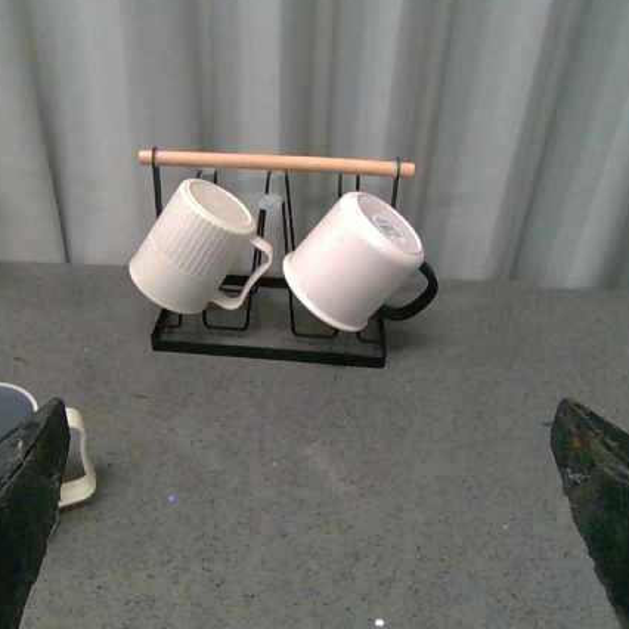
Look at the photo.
| the cup @ [205, 226] camera range | 18.9 inches |
| jaw tip to the mug @ [362, 251] distance | 14.8 inches |
| the cup @ [205, 226] lateral offset | 1.8 inches to the left |
